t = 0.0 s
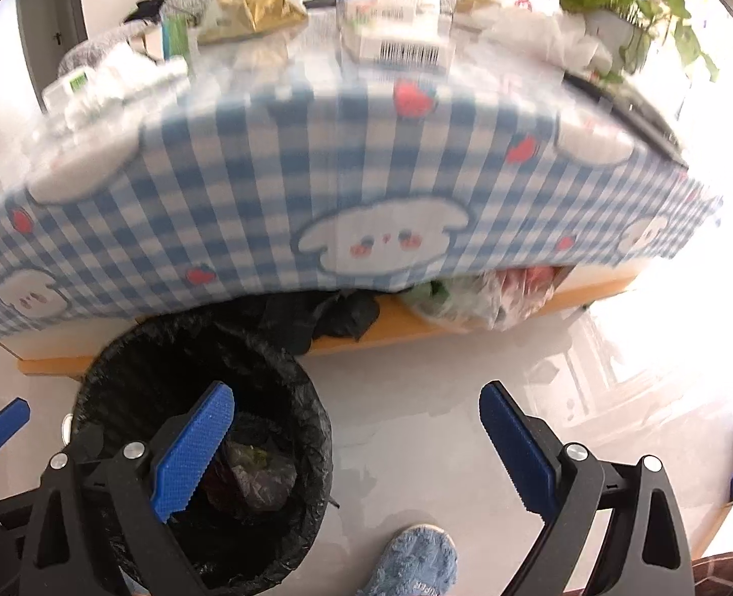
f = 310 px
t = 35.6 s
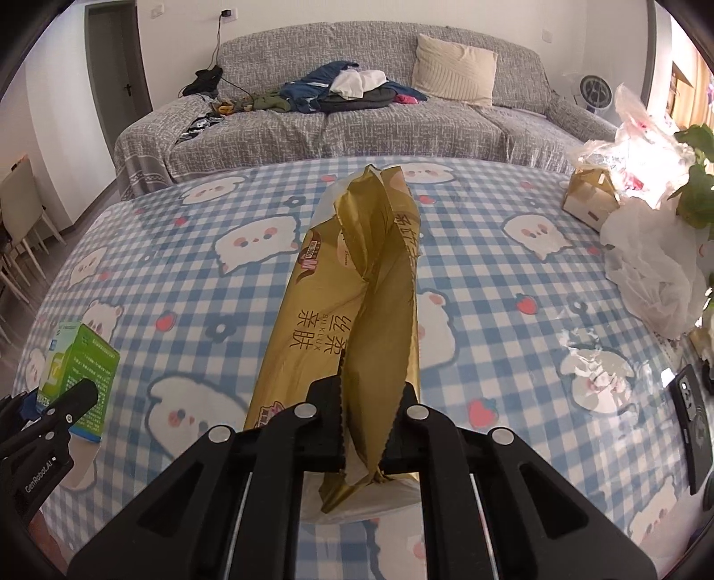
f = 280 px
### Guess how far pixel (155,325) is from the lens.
About 8.4 inches.

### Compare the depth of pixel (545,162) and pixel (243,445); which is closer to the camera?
Pixel (243,445).

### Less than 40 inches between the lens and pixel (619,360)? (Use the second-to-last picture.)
Yes.

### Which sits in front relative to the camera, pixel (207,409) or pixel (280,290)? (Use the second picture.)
Pixel (207,409).

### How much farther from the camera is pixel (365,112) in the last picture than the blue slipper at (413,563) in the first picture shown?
19.8 inches.

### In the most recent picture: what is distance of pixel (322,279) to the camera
About 6.4 inches.

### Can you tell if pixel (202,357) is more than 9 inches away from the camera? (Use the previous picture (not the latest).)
Yes.

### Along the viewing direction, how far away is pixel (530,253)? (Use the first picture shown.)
About 10.5 inches.

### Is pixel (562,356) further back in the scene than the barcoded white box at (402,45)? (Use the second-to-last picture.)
Yes.

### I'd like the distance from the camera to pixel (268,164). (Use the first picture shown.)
About 5.8 inches.

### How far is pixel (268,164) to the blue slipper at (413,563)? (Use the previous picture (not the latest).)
About 19.1 inches.

